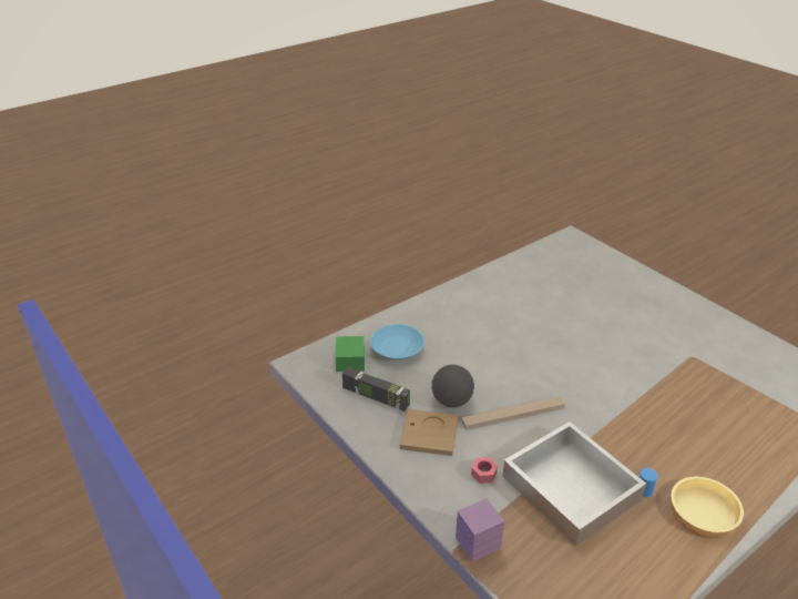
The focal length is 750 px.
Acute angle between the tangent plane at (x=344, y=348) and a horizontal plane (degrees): 0
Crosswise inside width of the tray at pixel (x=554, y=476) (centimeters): 11.5
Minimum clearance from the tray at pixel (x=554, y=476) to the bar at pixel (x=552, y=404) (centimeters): 5.8
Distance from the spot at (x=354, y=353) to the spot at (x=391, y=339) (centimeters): 9.5
